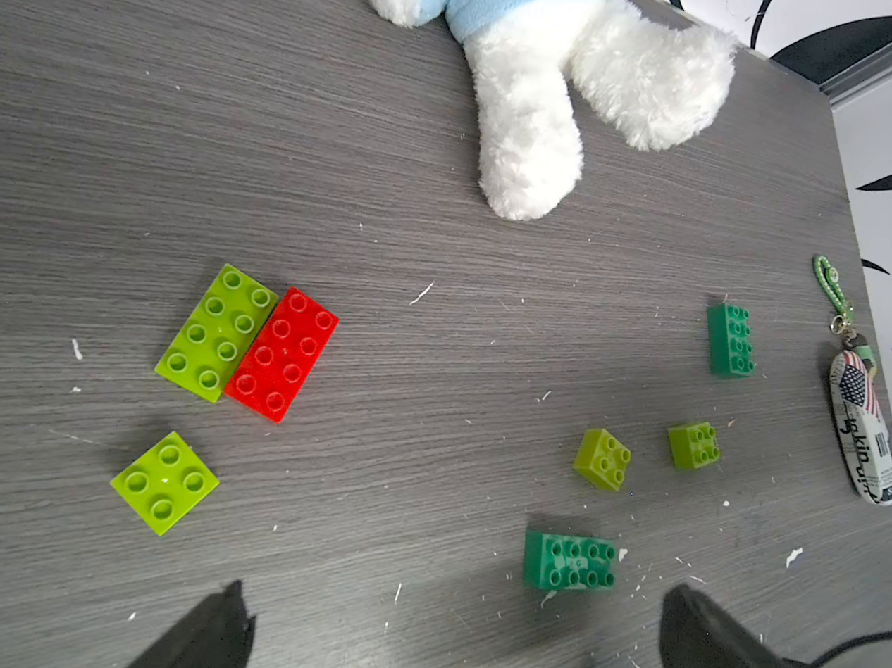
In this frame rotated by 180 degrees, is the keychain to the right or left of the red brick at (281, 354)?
left
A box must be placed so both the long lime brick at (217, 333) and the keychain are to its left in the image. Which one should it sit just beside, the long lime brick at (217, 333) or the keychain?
the keychain
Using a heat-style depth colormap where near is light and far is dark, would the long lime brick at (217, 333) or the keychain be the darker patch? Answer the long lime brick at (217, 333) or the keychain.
the keychain
